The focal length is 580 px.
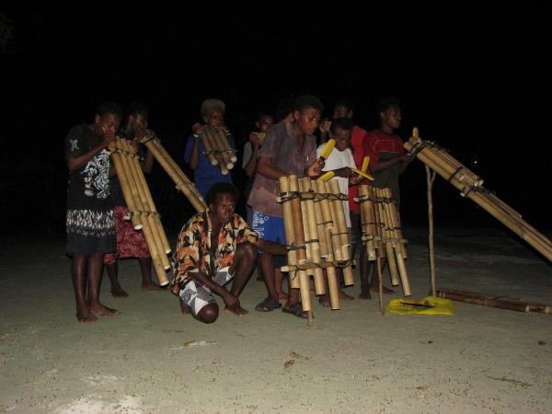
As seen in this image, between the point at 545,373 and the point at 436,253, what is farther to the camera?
the point at 436,253

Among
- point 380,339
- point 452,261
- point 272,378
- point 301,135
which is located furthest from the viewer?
point 452,261

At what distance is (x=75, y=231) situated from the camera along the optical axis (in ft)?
15.4

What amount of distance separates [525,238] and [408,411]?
2603mm

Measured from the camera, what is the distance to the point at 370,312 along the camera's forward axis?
16.6 ft

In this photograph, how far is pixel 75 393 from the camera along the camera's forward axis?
322 cm

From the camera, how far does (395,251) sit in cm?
535

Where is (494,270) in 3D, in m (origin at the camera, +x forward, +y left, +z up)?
(7.25, -2.73, -0.80)

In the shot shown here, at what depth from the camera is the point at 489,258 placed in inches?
328

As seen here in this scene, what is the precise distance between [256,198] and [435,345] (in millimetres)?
1955

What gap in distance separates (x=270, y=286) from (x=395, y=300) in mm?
1120

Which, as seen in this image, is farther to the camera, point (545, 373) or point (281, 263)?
point (281, 263)

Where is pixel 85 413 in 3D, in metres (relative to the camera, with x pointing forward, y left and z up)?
(2.97, 0.98, -1.06)

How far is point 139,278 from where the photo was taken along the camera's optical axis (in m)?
6.81

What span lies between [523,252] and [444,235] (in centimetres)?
279

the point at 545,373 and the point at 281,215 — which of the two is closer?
the point at 545,373

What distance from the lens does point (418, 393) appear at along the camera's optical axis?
321 centimetres

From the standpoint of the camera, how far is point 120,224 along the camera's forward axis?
19.0 feet

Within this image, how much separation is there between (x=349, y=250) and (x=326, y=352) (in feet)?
3.57

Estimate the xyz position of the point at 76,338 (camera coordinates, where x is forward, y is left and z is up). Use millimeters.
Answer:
(4281, 1469, -967)

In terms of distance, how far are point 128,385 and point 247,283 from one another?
125 inches

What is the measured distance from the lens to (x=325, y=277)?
496 centimetres

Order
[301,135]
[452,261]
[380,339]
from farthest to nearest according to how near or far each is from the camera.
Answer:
[452,261] > [301,135] > [380,339]
